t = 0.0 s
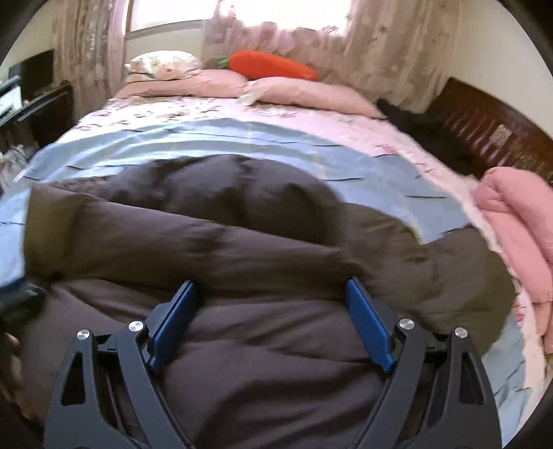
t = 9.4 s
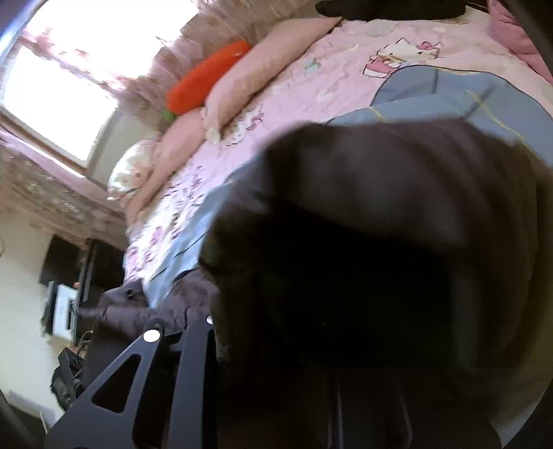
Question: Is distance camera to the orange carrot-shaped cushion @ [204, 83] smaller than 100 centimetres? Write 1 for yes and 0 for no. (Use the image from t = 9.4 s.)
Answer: 1

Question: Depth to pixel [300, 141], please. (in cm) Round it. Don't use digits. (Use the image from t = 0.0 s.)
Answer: fifty centimetres

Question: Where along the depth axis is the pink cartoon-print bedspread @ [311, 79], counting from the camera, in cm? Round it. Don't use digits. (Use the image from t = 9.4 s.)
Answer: forty-five centimetres

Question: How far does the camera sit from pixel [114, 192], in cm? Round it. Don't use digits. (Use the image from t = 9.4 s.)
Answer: seventy-eight centimetres

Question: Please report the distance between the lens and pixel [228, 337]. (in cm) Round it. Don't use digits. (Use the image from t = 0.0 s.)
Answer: nine centimetres

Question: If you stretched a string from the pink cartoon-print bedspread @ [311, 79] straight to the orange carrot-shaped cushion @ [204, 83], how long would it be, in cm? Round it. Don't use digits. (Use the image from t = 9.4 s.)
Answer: fifty-two centimetres

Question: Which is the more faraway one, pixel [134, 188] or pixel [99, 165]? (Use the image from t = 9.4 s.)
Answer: pixel [99, 165]

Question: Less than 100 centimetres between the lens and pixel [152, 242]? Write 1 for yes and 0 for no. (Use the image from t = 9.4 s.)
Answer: 1

